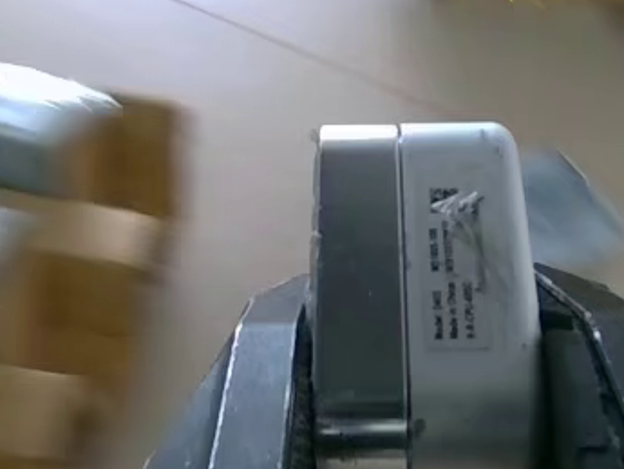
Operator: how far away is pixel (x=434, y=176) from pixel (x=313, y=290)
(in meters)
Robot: about 0.019 m
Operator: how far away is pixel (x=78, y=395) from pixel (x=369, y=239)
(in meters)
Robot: about 0.096 m
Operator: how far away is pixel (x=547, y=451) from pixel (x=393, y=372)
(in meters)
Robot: about 0.017 m
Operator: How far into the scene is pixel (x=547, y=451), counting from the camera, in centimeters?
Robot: about 6.8 cm
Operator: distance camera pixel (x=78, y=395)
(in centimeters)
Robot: about 15.0 cm
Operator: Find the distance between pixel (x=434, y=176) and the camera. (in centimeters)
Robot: about 8.1 cm
